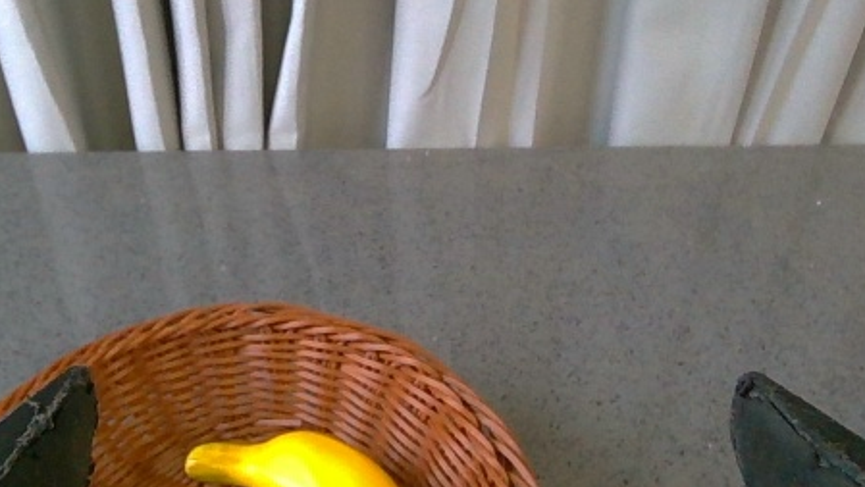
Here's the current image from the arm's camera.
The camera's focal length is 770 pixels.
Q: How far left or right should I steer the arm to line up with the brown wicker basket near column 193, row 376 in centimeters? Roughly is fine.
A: Left by 8 cm
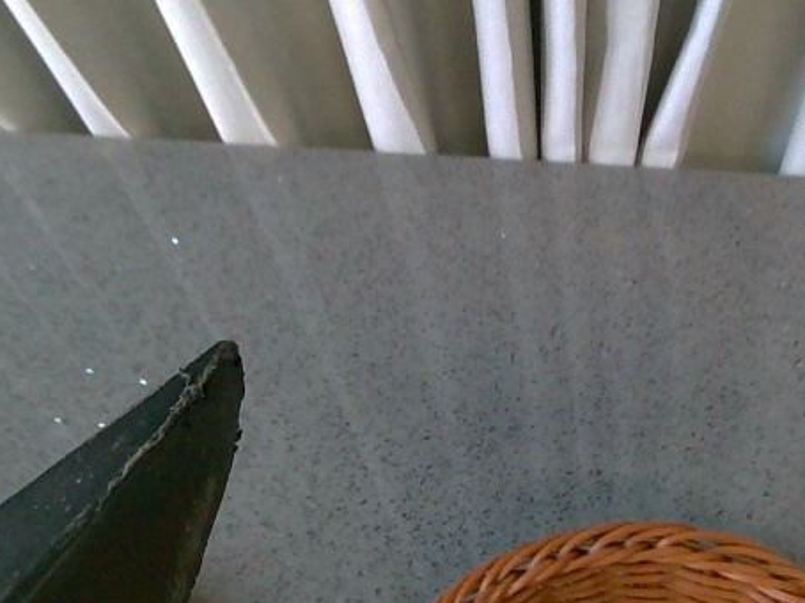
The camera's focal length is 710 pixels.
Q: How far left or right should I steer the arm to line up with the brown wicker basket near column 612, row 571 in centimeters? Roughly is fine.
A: Right by 4 cm
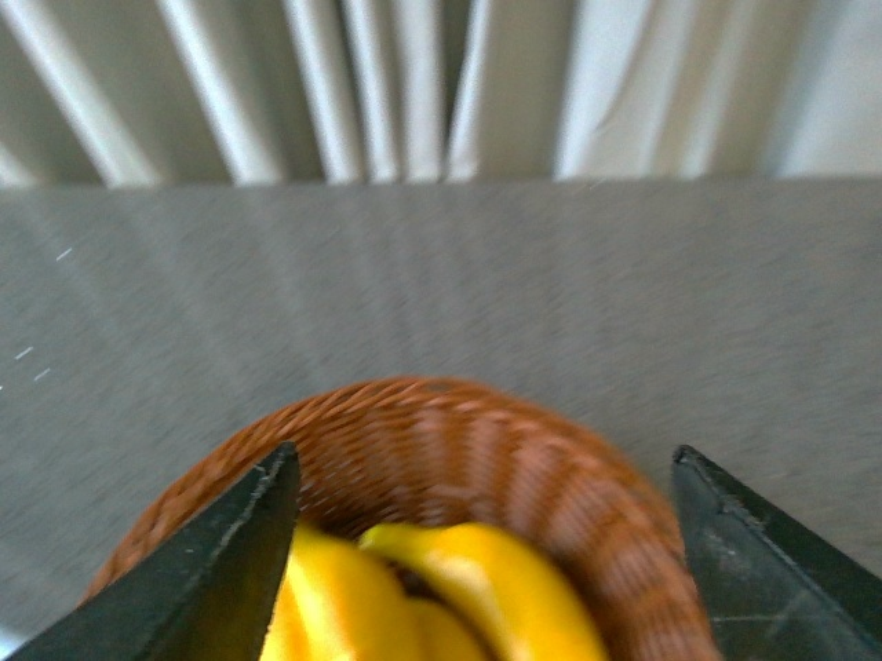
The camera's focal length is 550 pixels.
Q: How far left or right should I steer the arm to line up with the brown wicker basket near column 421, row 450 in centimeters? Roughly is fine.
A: Left by 2 cm
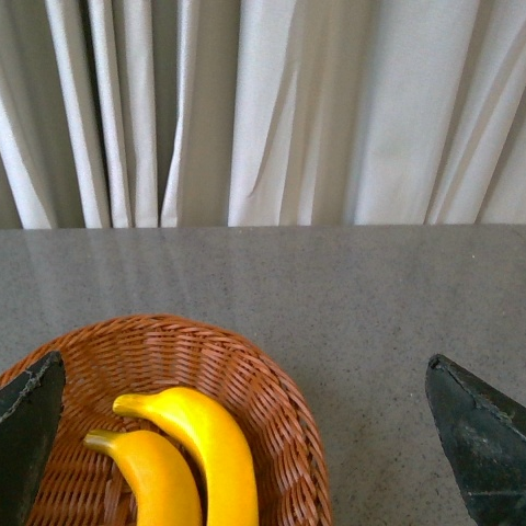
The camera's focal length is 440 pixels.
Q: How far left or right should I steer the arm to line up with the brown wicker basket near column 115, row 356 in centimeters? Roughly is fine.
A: Left by 9 cm
